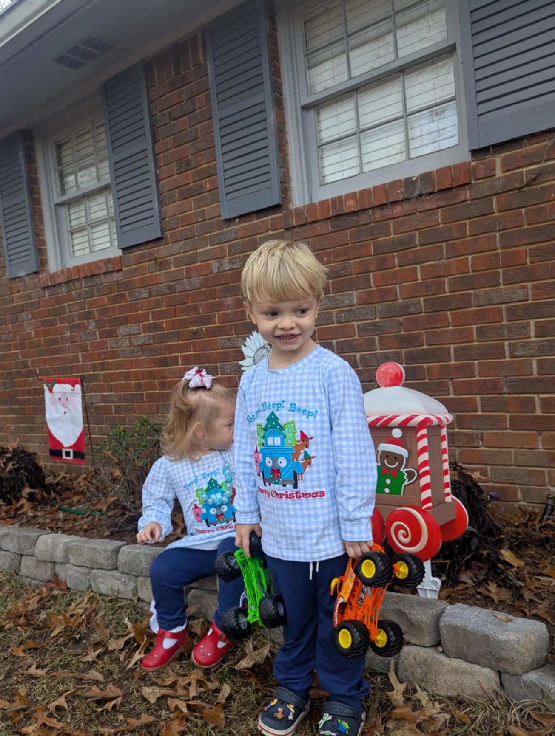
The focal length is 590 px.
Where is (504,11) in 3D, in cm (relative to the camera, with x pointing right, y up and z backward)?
(118, 185, -312)

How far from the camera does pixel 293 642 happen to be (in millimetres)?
2090

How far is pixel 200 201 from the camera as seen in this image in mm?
4629

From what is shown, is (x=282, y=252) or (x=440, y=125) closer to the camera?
(x=282, y=252)

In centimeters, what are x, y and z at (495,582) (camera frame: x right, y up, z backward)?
(94, -93, -256)

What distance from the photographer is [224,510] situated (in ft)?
8.92

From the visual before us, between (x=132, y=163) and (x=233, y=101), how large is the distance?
3.85 ft

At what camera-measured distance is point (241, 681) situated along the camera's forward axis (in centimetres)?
242

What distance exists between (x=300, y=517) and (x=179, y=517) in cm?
204

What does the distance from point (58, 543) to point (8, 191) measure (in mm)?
4173

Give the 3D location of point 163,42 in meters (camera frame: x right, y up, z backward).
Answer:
(-0.89, 2.53, -4.64)

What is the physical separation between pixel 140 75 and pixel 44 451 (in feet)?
12.2

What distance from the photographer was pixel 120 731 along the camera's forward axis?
87.1 inches

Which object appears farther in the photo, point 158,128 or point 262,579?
point 158,128

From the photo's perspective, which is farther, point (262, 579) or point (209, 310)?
point (209, 310)

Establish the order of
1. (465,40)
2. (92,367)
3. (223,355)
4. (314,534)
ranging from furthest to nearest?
1. (92,367)
2. (223,355)
3. (465,40)
4. (314,534)

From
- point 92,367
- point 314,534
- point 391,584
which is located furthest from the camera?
point 92,367

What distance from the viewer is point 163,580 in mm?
2644

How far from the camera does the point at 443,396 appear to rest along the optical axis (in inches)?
140

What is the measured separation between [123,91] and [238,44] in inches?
51.6

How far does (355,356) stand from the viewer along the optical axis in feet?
12.8

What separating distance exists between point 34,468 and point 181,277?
6.88 feet

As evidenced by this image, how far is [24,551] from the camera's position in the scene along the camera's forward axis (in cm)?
379
